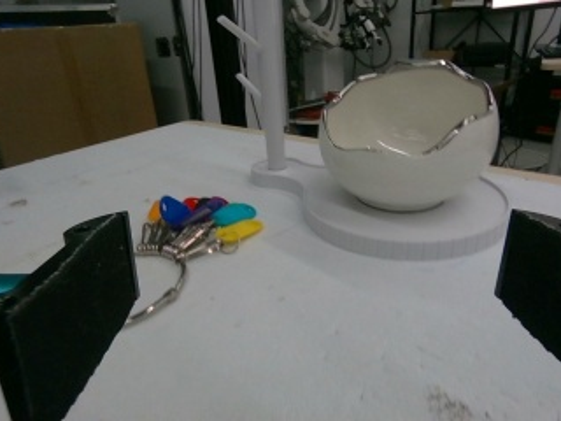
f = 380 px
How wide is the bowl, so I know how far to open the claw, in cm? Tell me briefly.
Around 12cm across.
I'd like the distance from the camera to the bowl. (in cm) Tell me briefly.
Roughly 34cm from the viewpoint.
